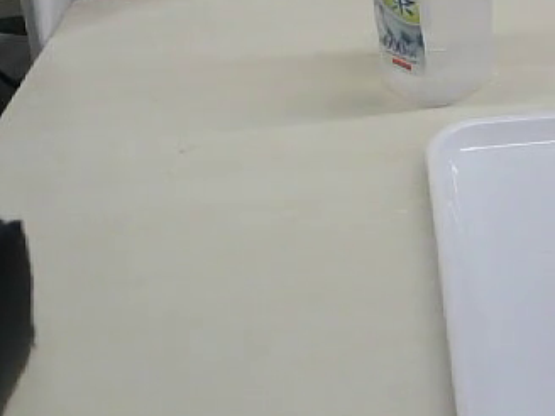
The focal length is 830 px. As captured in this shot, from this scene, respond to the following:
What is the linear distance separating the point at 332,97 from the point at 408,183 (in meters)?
0.104

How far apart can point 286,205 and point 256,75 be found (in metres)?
0.145

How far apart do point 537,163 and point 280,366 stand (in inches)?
6.99

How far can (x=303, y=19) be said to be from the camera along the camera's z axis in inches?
24.14

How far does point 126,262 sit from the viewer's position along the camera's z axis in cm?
43.2

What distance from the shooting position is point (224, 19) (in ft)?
2.078

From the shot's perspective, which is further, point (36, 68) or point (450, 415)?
point (36, 68)

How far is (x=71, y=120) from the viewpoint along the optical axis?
1.801 ft

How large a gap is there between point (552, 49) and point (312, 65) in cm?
16.1

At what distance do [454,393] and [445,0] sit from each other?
22.0 cm

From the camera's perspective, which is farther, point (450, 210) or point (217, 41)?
point (217, 41)

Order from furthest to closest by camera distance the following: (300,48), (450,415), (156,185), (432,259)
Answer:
1. (300,48)
2. (156,185)
3. (432,259)
4. (450,415)

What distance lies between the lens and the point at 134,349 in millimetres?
386

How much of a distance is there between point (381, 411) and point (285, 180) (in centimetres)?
16.2

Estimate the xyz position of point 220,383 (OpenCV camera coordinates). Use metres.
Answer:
(-0.022, 0.071, 0.362)

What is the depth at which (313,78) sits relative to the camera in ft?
1.780

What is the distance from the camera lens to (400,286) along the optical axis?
1.265 ft

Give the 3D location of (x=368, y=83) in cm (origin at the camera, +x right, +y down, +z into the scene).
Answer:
(5.7, -7.9, 52.6)

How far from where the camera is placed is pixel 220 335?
1.257 ft

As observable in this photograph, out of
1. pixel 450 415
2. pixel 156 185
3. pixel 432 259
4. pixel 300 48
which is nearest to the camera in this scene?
pixel 450 415

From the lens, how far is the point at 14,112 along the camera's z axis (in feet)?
1.871

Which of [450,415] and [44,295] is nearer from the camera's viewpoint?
[450,415]

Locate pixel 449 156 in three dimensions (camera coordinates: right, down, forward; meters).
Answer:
(0.094, -0.027, 0.449)
